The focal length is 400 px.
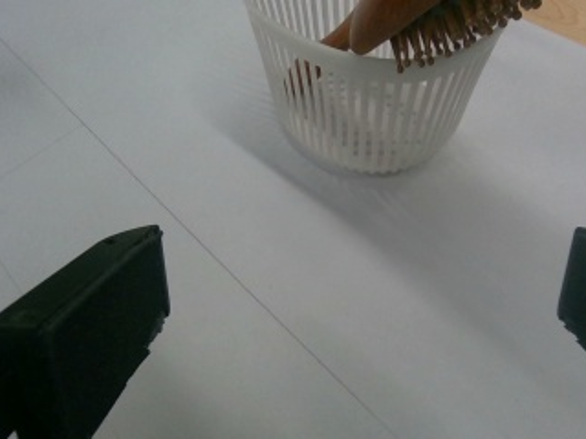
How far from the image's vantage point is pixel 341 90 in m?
0.190

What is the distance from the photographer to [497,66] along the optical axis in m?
0.283

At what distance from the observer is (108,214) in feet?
0.860

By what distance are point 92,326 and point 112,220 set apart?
0.686 ft

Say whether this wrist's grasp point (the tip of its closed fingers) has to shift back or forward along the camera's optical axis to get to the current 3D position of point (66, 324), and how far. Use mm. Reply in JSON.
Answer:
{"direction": "back", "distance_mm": 49}

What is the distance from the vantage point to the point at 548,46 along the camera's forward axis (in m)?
0.287

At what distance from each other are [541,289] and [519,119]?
0.121 meters

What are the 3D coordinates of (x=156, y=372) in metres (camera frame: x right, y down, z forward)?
(-0.069, 0.079, 0.210)

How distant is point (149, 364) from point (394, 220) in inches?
6.13

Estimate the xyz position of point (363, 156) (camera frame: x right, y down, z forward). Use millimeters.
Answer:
(42, -37, 231)

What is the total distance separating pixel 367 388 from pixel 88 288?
16.0 centimetres

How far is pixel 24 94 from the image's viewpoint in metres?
0.328

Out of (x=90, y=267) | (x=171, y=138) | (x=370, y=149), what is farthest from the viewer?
(x=171, y=138)

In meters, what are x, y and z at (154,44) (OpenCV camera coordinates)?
(-0.114, -0.146, 0.340)

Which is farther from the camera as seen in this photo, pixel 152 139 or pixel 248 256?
pixel 152 139

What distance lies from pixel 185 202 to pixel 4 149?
0.150 metres

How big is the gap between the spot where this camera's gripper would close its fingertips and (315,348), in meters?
0.111

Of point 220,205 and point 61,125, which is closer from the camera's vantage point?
point 220,205

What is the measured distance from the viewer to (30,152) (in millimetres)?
297

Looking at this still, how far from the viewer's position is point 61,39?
0.357m

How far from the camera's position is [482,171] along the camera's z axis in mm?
243

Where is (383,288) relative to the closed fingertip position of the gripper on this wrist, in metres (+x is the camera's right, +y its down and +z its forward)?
(0.032, 0.031, 0.104)

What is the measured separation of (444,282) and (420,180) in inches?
2.67

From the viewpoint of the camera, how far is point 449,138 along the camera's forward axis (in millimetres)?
242

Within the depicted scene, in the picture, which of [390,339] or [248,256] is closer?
[390,339]

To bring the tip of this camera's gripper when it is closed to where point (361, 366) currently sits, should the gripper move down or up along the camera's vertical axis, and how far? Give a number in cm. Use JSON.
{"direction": "down", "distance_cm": 6.8}

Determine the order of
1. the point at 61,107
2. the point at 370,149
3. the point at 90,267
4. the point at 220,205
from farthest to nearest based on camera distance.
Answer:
the point at 61,107, the point at 220,205, the point at 370,149, the point at 90,267
